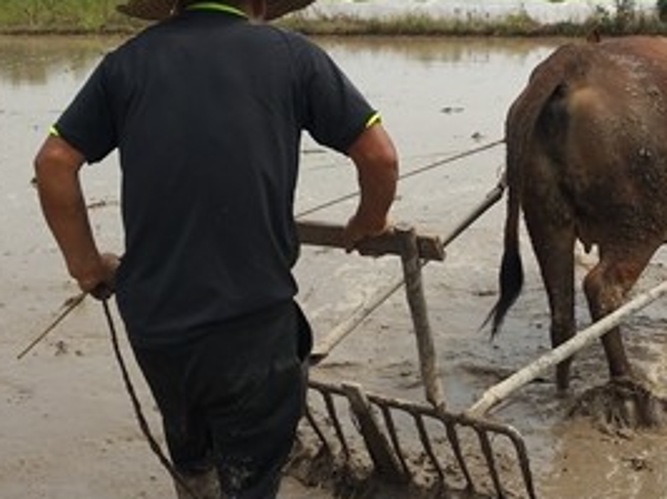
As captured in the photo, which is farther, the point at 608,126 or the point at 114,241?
the point at 114,241

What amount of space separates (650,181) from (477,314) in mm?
1764

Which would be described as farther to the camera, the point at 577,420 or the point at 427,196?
the point at 427,196

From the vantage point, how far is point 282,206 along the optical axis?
281 cm

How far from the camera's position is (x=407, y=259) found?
336cm

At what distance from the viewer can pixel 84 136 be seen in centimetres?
280

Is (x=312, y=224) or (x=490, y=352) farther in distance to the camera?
(x=490, y=352)

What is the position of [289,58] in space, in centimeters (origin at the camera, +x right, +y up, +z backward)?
(-10, 44, -273)

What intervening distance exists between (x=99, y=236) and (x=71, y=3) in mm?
17450

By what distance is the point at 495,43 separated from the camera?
1986 centimetres

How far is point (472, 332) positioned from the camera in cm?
584

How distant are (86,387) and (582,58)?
2.53m

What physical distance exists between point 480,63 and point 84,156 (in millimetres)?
14944

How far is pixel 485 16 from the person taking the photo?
2117 cm

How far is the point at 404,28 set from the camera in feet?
69.8

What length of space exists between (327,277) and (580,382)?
201 cm

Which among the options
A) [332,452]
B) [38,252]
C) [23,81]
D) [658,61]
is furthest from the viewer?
[23,81]

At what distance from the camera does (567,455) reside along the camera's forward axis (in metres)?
4.37

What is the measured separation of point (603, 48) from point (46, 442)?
2695 mm

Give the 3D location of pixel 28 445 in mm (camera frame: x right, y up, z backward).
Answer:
(-1159, -746, -4622)

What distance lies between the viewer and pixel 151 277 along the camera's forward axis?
2797 millimetres

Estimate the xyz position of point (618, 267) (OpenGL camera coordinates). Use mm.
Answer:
(1129, -70, -4606)

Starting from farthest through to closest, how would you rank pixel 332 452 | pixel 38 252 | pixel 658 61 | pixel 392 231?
pixel 38 252 → pixel 658 61 → pixel 332 452 → pixel 392 231
